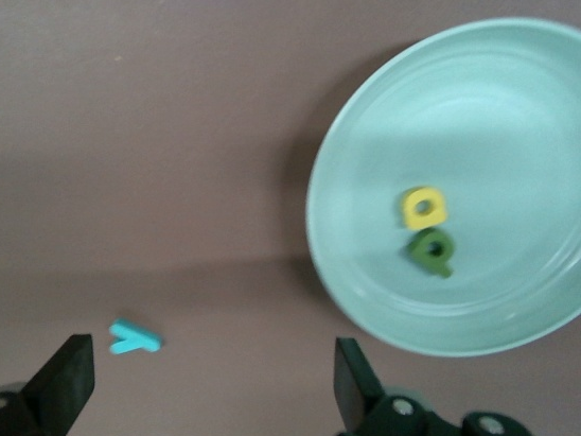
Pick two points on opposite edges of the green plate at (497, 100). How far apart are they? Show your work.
Physical size ≈ 19.4 cm
Opposite edges: (443, 32), (443, 355)
Size in the image = 355 - 32 = 323 px
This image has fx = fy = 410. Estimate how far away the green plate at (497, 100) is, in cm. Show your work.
Distance = focal length · physical size / size in the image = 410 · 19.4 / 323 = 24.6 cm
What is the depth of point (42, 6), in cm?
22.8
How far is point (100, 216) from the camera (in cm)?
26.1
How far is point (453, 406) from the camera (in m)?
0.301
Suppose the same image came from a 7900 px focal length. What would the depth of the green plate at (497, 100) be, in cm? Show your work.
Distance = focal length · physical size / size in the image = 7900 · 19.4 / 323 = 474.5 cm
